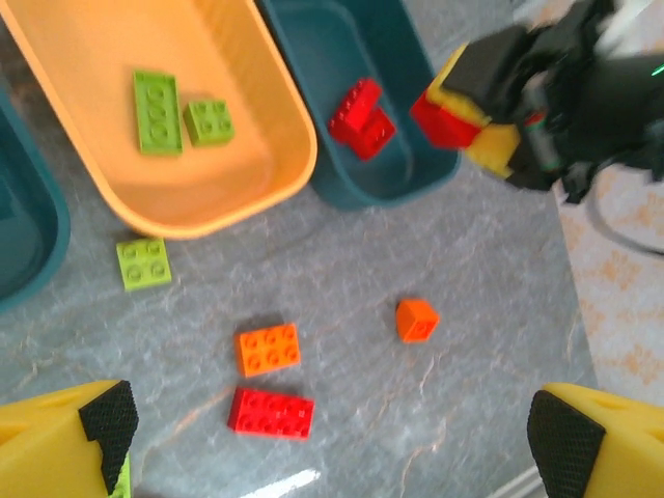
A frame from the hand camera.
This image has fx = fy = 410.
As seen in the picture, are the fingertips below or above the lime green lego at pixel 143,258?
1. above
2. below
2

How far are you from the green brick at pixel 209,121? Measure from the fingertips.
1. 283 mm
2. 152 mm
1

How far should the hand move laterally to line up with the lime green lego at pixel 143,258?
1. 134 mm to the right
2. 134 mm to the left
2

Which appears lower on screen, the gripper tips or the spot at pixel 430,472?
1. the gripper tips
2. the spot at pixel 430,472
2

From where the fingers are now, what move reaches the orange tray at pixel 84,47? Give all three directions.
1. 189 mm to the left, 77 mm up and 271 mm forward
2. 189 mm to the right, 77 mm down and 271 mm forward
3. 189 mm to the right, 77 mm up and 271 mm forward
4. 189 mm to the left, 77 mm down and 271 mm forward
1

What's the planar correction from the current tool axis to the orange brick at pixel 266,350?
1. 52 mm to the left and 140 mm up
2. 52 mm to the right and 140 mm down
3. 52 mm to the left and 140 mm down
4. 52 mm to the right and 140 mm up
3

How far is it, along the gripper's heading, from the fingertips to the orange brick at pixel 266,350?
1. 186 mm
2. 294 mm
1

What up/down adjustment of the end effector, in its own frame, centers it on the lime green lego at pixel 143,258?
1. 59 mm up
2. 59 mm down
2

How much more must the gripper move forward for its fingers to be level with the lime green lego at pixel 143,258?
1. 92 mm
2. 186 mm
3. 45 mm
2

